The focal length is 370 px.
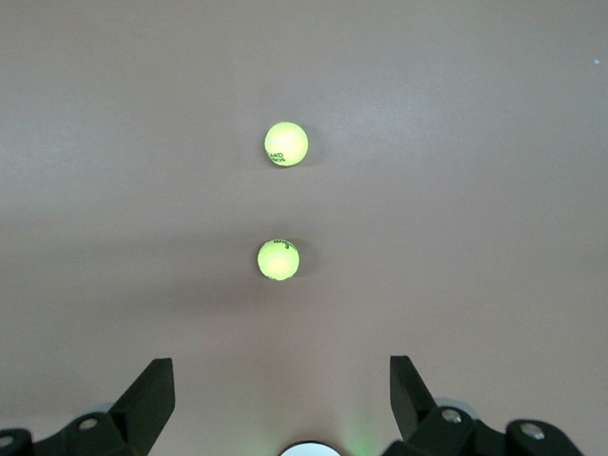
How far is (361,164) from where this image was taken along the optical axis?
0.618 m

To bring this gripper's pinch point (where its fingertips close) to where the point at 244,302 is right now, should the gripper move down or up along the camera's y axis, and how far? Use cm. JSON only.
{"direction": "down", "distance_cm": 7.2}

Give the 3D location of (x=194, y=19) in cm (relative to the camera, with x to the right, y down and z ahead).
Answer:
(-17.8, -33.4, 57.9)

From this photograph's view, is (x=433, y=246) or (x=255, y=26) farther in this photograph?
(x=433, y=246)

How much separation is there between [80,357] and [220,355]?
264 millimetres

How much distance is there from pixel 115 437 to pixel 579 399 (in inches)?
33.98

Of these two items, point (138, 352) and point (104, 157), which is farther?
point (138, 352)

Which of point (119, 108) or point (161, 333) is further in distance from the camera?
point (161, 333)

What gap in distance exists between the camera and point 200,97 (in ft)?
1.969

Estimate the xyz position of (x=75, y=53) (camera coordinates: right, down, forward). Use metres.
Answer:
(-0.373, -0.284, 0.588)

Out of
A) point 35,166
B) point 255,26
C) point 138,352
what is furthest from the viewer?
point 138,352

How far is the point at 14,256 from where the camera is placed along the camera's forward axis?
647 millimetres

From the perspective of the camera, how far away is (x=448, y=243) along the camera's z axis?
25.22 inches

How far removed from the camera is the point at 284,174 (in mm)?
622

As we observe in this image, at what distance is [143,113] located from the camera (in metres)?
0.605

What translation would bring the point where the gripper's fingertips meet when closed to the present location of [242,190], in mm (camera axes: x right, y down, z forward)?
(-97, -126, 463)

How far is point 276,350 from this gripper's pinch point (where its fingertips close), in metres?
0.540

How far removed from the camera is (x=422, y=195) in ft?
2.055

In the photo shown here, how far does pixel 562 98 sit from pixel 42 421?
1.105 meters

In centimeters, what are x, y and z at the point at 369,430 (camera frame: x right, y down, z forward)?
(12.1, 38.9, 70.6)

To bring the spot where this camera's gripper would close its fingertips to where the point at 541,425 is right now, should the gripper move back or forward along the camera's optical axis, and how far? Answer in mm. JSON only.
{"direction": "back", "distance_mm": 67}

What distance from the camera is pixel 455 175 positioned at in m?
0.620

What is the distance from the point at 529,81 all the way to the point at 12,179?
88.0cm

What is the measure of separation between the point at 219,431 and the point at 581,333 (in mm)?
703

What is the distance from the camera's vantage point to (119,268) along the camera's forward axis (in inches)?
25.59

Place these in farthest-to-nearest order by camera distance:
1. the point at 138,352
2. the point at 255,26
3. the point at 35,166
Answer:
the point at 138,352 > the point at 35,166 > the point at 255,26

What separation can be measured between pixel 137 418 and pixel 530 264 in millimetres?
696
